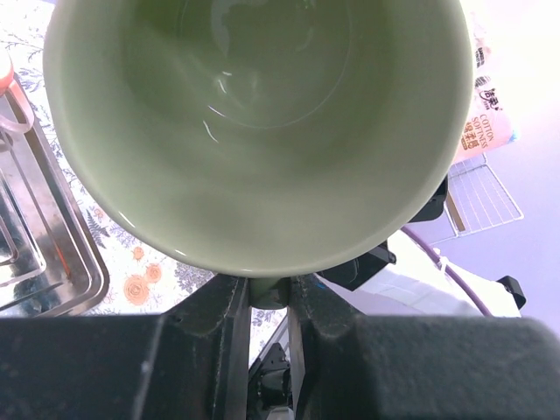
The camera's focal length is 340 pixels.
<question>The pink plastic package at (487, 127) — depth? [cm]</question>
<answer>47.0 centimetres</answer>
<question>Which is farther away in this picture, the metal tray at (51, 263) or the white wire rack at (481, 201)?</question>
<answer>the white wire rack</answer>
